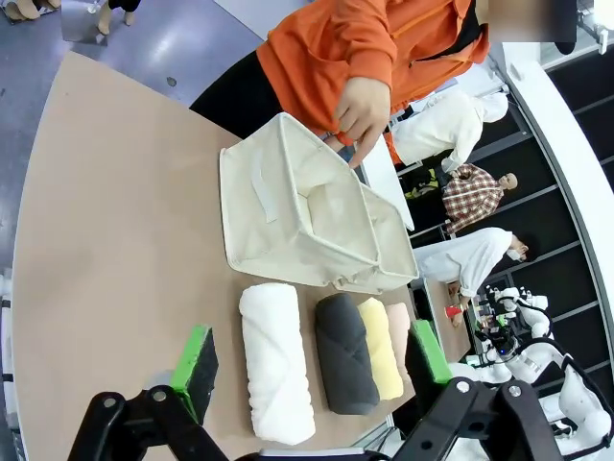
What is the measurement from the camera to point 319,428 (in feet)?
1.731

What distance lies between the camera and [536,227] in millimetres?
3853

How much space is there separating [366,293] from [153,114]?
0.663m

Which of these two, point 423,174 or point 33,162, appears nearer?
point 33,162

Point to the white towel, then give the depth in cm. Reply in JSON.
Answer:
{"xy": [276, 363], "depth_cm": 41.1}

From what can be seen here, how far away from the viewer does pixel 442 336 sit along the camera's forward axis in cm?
195.7

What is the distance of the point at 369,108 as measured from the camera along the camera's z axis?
50.9 cm

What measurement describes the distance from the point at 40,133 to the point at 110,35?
168.2 cm

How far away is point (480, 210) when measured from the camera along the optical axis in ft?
10.657

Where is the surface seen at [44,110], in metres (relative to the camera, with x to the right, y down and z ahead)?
(-0.304, -0.145, 0.304)

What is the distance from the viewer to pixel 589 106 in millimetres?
3306

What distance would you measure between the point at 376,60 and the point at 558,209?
4490 millimetres

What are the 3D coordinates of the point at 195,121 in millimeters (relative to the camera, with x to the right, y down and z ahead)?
(-187, -192, 544)

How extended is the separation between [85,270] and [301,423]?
308 millimetres

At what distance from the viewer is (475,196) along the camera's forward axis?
3.220 meters

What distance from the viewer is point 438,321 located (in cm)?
201.3

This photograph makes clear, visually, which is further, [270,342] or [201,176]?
[201,176]

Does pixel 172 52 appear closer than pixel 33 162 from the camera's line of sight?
No
